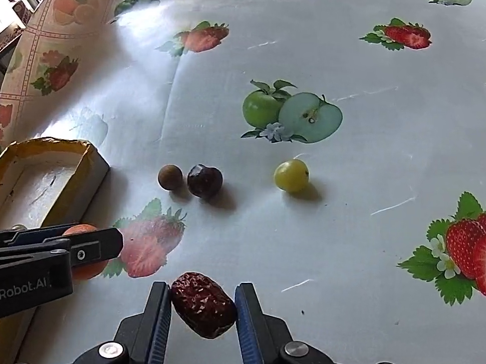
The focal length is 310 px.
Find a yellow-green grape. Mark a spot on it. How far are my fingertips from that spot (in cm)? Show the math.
Where the fingertips would meet: pixel (203, 297), depth: about 12.9 cm
Yellow-green grape: pixel (291, 176), depth: about 21.6 cm
Ahead = object depth - fingertip depth = 21.6 - 12.9 = 8.7 cm
Right of the fingertips: about 6.5 cm
Down from the fingertips: about -6.3 cm
Distance = sqrt(ahead^2 + right^2 + down^2) = sqrt(8.7^2 + 6.5^2 + (-6.3)^2) = 12.6 cm
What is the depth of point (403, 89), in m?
0.228
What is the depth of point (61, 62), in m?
0.454
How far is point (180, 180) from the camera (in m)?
0.267
